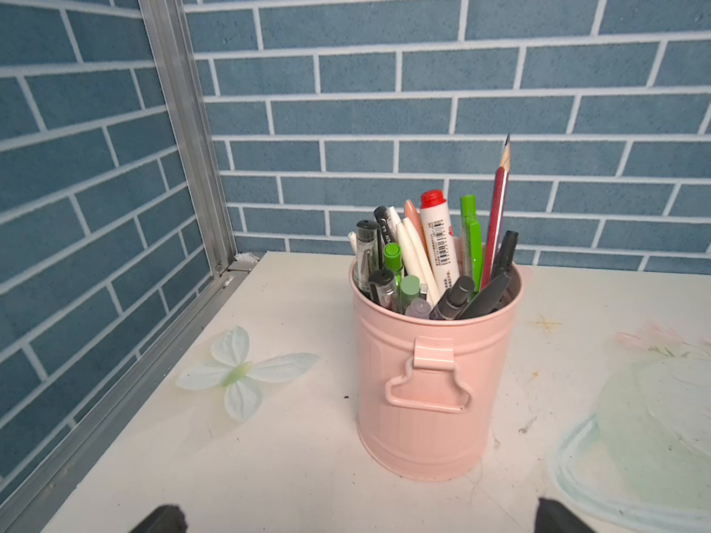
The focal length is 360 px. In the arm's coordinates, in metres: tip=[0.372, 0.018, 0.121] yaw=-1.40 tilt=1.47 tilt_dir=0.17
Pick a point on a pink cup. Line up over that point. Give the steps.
Pink cup: pixel (430, 365)
Going straight down, the gripper lands: below the image
Error right in the image ≈ 0.034 m
Error up in the image ≈ 0.074 m
Image right, in the arm's axes = (cos(yaw), sin(yaw)) = (cos(-1.40), sin(-1.40)) = (0.170, -0.985)
Image up, in the arm's axes = (-sin(yaw), cos(yaw)) = (0.985, 0.170)
Move = error right * image right + error up * image up = 0.034 * (0.170, -0.985) + 0.074 * (0.985, 0.170) = (0.079, -0.021) m
Target = tip + move = (0.372, 0.018) + (0.079, -0.021) = (0.451, -0.003) m
Length of the move = sqrt(0.079^2 + (-0.021)^2) = 0.082 m
Lined up to begin with (within 0.02 m)? 0.082 >= 0.02, so no
